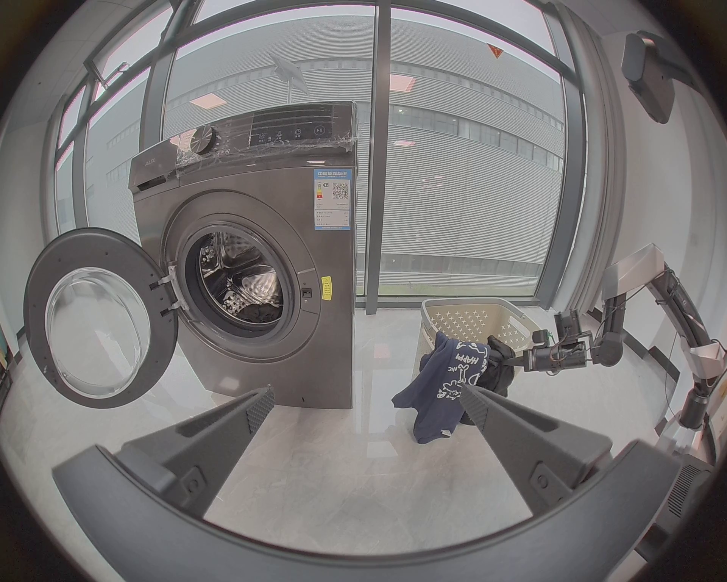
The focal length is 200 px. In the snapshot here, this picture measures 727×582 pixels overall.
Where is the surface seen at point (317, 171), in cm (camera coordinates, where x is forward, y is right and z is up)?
(30.3, -7.9, 20.5)

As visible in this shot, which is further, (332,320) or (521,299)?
(521,299)

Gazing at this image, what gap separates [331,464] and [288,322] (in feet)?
1.435

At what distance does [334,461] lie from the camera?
0.458 metres

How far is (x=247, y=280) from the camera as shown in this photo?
2.268 ft

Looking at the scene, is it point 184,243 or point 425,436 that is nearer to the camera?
point 184,243

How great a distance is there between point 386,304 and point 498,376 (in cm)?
85.1

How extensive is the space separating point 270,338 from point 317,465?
399 mm

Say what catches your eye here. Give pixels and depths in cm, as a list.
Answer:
- washing machine (334,303): 41.8 cm

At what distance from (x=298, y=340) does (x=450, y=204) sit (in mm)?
1090

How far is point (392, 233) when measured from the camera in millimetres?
1114

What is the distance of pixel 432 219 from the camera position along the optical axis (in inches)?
42.77

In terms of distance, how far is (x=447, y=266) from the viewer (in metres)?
1.244

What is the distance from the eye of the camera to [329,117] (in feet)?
0.854

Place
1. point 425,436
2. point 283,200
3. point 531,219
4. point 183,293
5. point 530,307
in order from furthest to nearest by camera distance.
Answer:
point 530,307, point 531,219, point 425,436, point 183,293, point 283,200

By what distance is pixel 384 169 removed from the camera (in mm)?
842

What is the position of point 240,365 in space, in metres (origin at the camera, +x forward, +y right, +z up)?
(0.514, -0.374, -0.229)

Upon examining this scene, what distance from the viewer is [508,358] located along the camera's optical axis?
0.421m
